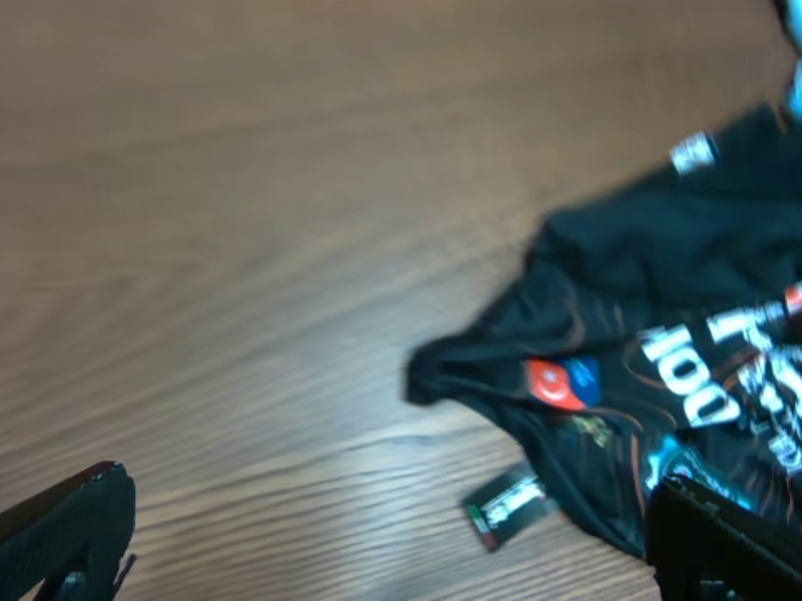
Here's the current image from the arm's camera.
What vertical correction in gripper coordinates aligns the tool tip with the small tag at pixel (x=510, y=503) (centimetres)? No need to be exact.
Down 15 centimetres.
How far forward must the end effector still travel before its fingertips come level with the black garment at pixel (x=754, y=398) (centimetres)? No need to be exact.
18 centimetres.
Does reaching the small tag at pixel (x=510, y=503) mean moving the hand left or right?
Right.
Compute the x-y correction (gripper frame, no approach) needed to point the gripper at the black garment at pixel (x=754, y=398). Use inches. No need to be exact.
Right 8 inches and down 4 inches.
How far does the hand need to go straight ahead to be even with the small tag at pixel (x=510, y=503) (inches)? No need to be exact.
5 inches.
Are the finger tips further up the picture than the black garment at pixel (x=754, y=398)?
No.
